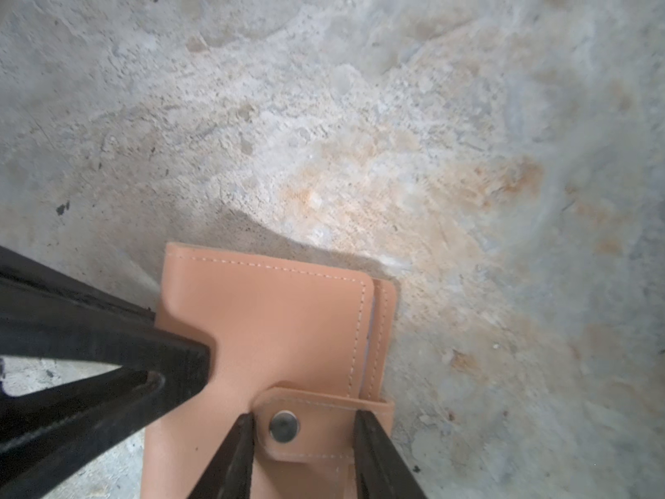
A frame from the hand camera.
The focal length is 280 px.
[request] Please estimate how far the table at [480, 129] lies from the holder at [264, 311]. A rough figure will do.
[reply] 99 millimeters.
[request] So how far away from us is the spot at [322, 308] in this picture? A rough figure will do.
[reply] 100 millimeters.
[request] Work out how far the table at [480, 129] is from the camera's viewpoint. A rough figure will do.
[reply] 109 millimeters.
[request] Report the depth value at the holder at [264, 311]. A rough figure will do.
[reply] 98 millimeters.
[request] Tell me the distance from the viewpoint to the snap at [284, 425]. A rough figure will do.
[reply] 92 millimeters.
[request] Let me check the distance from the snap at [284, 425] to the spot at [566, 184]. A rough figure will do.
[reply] 124 millimeters.
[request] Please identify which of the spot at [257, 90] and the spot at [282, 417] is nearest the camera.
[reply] The spot at [282, 417].
